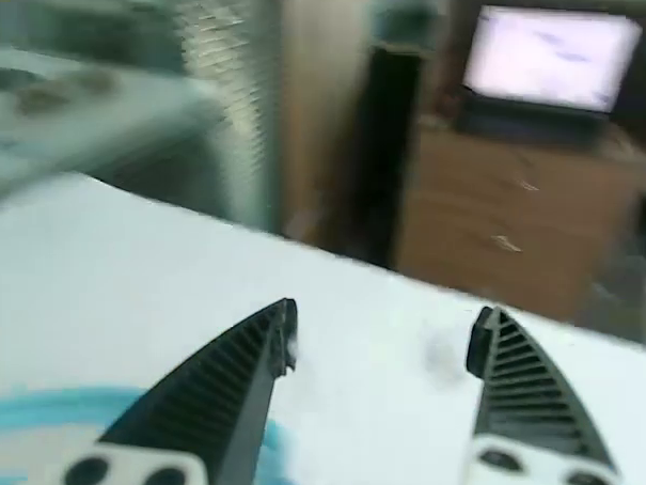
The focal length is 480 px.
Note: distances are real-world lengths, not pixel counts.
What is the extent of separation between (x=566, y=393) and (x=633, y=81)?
1.560 metres

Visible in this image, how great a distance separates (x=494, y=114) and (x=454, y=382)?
1.207 meters

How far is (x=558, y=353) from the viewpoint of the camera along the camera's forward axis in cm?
54.1

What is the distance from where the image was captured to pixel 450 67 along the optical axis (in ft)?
4.702

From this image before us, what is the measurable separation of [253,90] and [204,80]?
19.1 cm

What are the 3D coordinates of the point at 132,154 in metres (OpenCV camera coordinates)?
(-0.421, -0.195, 1.076)

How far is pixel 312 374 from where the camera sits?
509 mm

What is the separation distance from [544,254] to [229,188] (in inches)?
40.95

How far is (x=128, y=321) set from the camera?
56.9 cm

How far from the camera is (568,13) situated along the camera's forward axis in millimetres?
1306

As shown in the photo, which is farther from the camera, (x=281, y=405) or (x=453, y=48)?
(x=453, y=48)

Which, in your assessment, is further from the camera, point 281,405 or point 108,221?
point 108,221

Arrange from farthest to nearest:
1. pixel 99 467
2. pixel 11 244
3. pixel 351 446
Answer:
pixel 11 244 → pixel 351 446 → pixel 99 467

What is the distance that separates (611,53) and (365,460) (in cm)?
136.8

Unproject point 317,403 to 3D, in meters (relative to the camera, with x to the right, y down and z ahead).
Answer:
(-0.005, 0.160, 0.481)

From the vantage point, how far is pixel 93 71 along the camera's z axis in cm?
93.6

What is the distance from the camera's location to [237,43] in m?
1.234

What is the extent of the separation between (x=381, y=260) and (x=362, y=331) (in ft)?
5.418

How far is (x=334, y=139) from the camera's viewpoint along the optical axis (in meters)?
1.890

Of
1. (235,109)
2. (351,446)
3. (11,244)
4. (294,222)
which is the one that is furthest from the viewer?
(294,222)

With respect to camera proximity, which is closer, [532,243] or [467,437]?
[467,437]

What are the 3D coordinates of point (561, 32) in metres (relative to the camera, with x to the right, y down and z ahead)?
(0.665, -0.586, 1.341)

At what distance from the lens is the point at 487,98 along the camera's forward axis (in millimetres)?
1505
